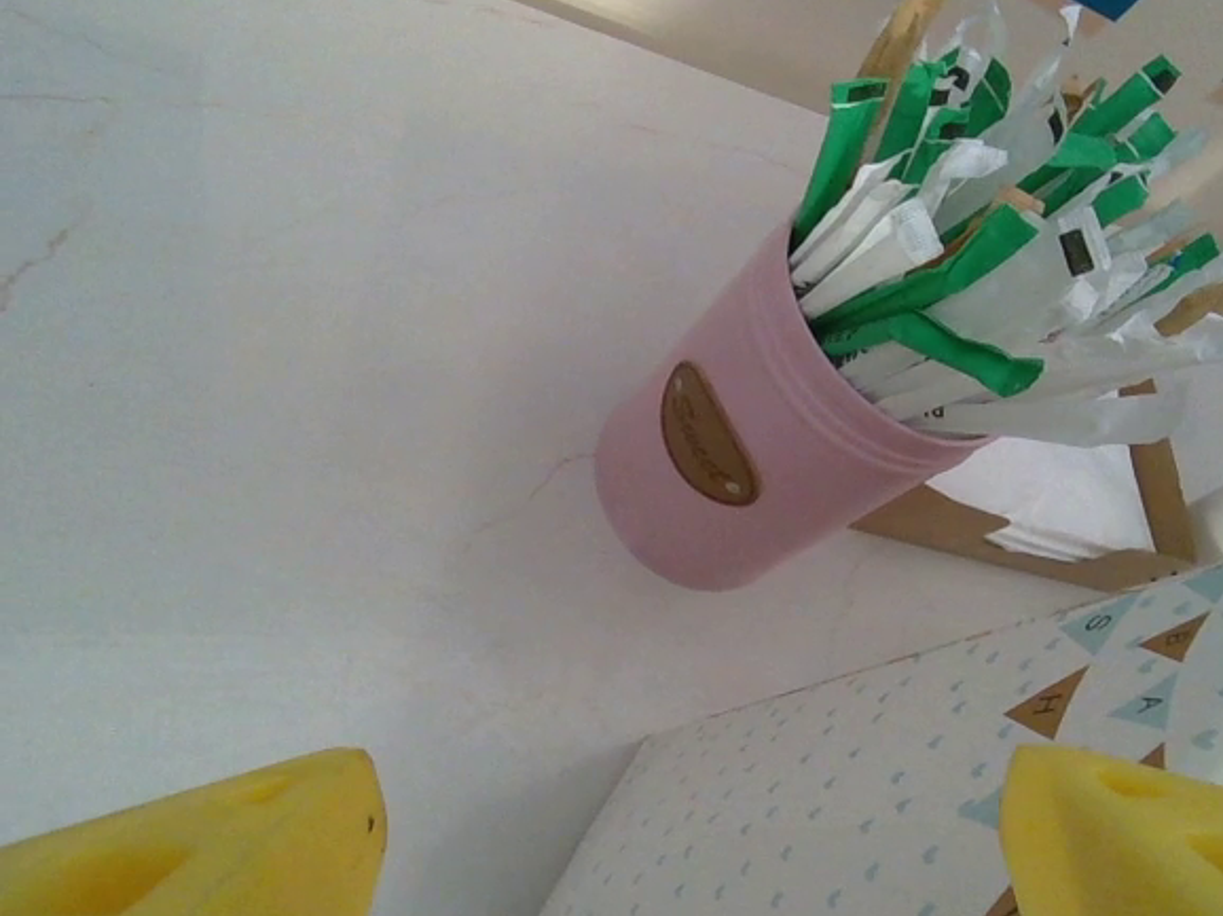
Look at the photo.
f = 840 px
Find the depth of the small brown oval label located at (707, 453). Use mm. 302 millimetres.
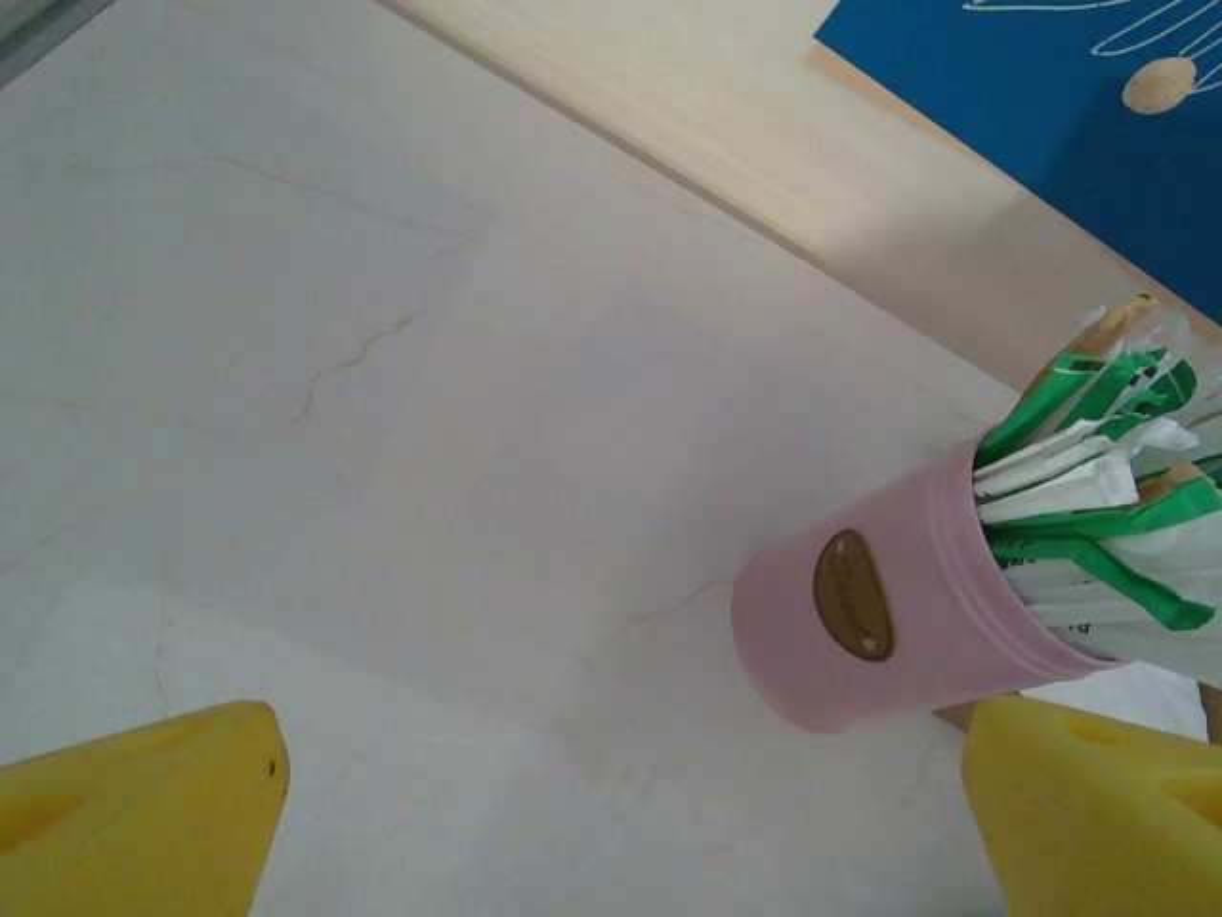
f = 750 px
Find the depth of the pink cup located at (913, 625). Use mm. 300 millimetres.
